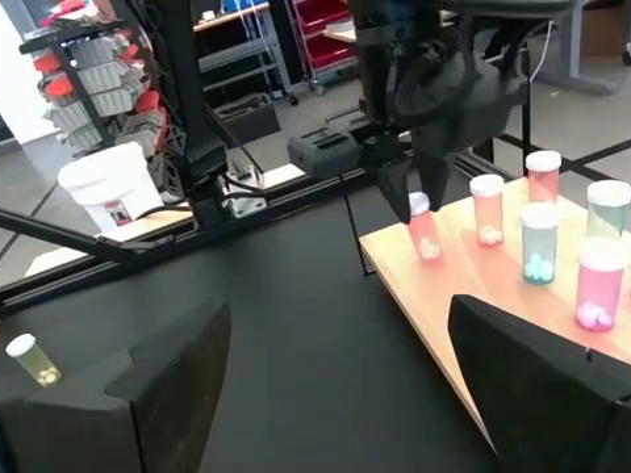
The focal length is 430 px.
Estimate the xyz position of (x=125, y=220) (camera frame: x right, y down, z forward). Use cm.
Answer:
(-103.6, -8.9, 226.7)

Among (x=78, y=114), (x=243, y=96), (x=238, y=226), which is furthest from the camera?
(x=243, y=96)

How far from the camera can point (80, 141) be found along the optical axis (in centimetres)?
238.1

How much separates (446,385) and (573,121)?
259.0cm

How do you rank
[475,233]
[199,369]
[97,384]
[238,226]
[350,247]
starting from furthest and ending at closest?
[238,226]
[350,247]
[475,233]
[199,369]
[97,384]

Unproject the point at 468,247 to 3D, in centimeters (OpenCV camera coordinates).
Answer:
(14.1, 1.0, 39.8)

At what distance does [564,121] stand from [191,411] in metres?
2.858

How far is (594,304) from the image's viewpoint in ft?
0.930

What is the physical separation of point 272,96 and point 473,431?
417.7 centimetres

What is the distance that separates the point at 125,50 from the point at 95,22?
0.830 feet

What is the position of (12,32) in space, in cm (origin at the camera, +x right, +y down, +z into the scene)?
(-307.1, -207.1, 414.3)

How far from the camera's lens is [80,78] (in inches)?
87.34

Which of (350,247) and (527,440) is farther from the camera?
(350,247)

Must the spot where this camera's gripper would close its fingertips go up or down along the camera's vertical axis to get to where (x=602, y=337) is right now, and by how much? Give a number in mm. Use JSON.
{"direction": "down", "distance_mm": 48}

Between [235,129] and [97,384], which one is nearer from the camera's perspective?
[97,384]

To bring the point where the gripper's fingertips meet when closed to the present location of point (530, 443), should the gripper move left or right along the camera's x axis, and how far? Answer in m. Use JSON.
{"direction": "right", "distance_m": 0.032}

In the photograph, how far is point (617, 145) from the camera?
209.6 cm

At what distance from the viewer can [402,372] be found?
0.358 meters

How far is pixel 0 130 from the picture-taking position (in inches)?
178.98

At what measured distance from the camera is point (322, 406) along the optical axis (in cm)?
34.9

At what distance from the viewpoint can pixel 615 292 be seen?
0.274 m

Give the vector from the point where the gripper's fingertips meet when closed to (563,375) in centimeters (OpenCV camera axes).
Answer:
(3.3, 0.3, -4.2)

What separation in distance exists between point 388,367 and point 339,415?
5.9 centimetres

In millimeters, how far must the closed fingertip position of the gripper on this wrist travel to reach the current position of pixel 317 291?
367

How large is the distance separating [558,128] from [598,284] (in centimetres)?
250.9

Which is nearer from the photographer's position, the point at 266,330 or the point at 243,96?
the point at 266,330

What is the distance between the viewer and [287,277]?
1.667ft
